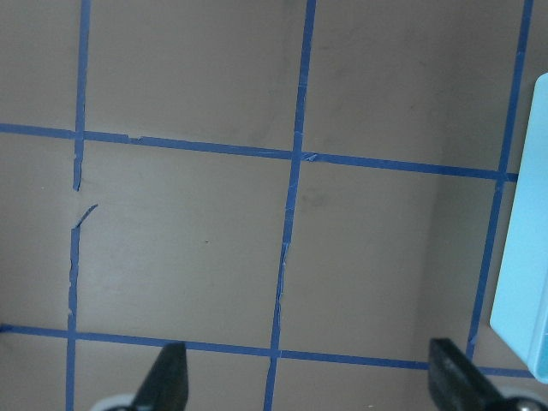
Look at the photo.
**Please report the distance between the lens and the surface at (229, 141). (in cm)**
44.9

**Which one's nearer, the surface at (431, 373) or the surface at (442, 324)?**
surface at (431, 373)

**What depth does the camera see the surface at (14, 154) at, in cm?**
44.9

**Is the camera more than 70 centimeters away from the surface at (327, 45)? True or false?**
False.

